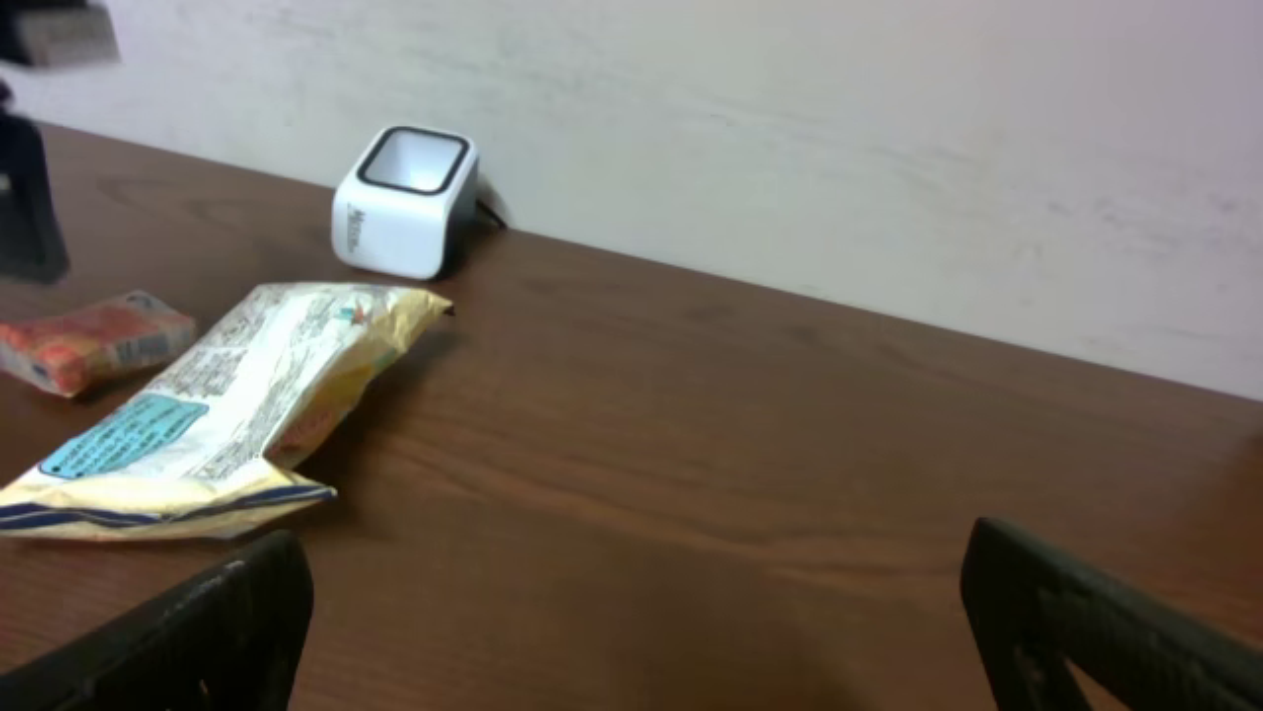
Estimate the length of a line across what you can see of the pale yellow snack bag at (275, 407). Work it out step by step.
Physical size ~ 19.3 cm
Endpoints: (110, 538), (422, 291)
Size in the image = sqrt((422 - 110)**2 + (538 - 291)**2) = 398 px
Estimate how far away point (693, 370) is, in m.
0.467
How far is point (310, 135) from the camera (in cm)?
61.4
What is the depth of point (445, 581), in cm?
28.0
